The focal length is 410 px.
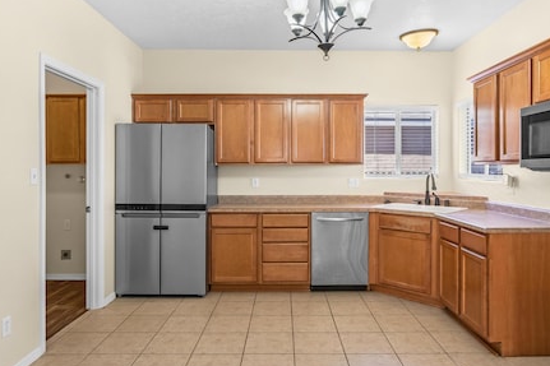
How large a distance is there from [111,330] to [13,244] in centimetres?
111

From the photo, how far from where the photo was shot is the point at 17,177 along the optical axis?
266cm

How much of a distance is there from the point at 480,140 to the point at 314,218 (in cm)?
174

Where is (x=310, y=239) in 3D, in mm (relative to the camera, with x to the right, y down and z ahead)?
(378, 591, 4342)

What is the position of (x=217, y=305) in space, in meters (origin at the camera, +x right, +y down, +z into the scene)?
(-0.54, 1.17, 3.95)

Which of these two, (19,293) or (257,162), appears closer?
(19,293)

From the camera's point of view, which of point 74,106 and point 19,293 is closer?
point 19,293

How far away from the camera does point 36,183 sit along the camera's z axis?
286 cm

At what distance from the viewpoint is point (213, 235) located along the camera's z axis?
4334mm

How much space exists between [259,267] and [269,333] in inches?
44.7

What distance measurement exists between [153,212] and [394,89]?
3.09 meters

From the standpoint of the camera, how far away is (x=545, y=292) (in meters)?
2.75

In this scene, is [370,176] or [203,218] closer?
[203,218]

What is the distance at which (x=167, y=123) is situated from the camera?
15.1 ft

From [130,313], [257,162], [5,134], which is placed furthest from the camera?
[257,162]

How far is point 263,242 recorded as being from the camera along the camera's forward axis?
4334 mm

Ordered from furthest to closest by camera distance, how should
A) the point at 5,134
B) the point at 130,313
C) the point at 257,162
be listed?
1. the point at 257,162
2. the point at 130,313
3. the point at 5,134

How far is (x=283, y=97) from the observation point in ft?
15.0

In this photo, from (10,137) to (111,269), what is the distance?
190 centimetres

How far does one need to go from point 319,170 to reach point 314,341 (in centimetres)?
228

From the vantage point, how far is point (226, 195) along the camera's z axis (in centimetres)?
491

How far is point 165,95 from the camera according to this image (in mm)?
4599

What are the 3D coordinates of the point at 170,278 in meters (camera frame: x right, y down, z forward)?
(-1.04, 0.96, 4.18)
